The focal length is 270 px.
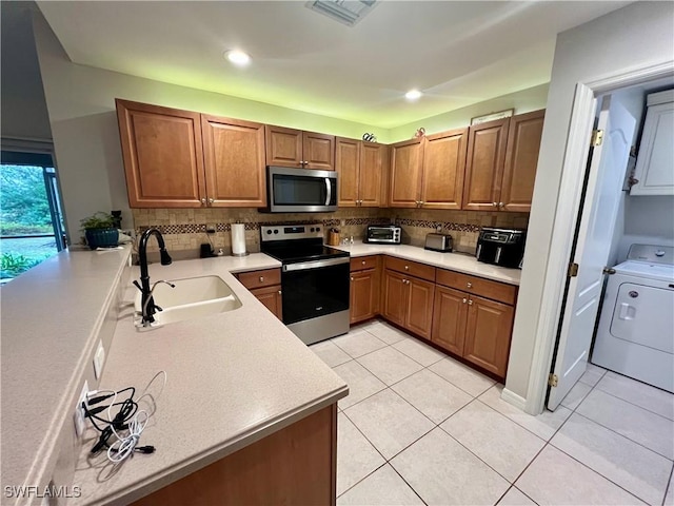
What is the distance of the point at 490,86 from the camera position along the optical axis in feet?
7.52

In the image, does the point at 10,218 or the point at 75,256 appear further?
the point at 10,218

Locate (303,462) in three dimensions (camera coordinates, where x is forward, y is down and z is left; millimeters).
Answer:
(834, 642, 102)

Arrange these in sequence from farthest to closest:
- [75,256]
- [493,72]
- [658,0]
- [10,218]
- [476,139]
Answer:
1. [10,218]
2. [476,139]
3. [493,72]
4. [75,256]
5. [658,0]

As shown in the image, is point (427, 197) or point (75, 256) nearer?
point (75, 256)

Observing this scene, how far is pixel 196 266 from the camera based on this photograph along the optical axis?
2.26m

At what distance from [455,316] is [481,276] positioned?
474mm

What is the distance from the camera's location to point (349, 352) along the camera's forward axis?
8.57 feet

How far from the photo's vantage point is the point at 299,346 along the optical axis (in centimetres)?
105

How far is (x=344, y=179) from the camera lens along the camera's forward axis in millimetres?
2998

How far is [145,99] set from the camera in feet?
7.22

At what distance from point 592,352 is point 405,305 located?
5.55 ft

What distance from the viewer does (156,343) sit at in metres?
1.05

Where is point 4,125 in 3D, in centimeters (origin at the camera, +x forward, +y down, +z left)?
(291, -136, 357)

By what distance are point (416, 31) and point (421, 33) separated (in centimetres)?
4

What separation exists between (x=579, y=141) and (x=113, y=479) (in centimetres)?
231

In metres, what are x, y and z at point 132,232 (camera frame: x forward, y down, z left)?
(2.26, -0.17, 1.70)

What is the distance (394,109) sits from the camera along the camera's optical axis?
287 cm

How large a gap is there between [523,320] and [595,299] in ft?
2.52

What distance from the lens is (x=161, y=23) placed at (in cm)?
150

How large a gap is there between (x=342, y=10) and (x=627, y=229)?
3.12 meters

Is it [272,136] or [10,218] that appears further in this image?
[10,218]

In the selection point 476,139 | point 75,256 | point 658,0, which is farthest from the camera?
point 476,139
